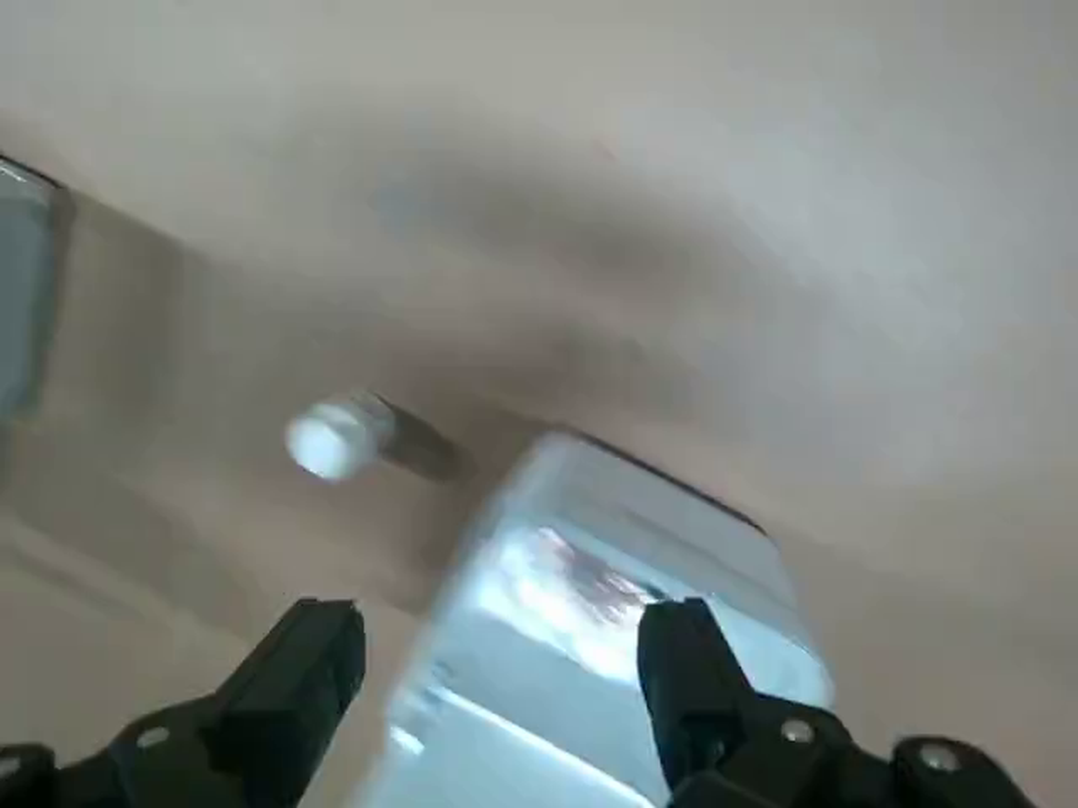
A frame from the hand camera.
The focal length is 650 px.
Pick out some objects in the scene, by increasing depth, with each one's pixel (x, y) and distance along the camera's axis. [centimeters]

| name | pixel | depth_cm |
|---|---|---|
| small white cylinder | [332, 440] | 33.7 |
| gray plastic box | [521, 687] | 34.3 |
| gray plastic box | [29, 202] | 38.0 |

